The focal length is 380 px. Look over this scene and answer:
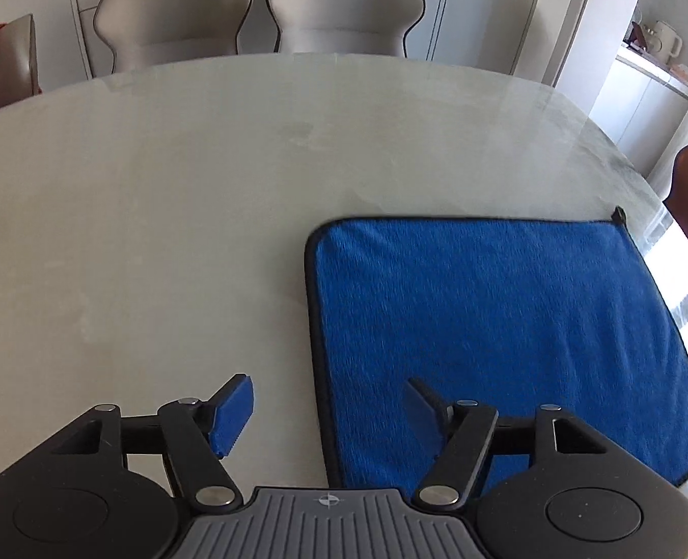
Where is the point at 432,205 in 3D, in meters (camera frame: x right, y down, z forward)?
(0.079, -0.066, 0.333)

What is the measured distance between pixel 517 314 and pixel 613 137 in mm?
1955

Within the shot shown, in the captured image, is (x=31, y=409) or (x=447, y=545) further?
(x=31, y=409)

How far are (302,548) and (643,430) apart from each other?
1.019ft

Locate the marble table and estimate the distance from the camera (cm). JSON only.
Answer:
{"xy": [147, 216], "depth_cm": 28.9}

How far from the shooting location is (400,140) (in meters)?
0.391

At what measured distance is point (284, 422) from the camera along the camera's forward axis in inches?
8.14

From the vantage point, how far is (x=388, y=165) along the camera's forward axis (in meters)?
0.361

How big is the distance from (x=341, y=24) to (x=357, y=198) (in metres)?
0.928

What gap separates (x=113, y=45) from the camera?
0.788m

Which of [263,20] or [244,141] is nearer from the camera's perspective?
[244,141]

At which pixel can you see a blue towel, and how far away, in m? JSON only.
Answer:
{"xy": [493, 327], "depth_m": 0.258}

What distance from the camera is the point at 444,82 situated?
51.8 cm

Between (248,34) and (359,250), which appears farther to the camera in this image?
(248,34)

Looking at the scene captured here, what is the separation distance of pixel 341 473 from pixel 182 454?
14.2 cm

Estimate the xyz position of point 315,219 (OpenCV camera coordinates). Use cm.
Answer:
(-2.3, -4.8, 30.5)

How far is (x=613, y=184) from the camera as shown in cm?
42.9

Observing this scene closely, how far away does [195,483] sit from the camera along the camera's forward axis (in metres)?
0.060

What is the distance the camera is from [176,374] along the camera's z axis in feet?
0.704
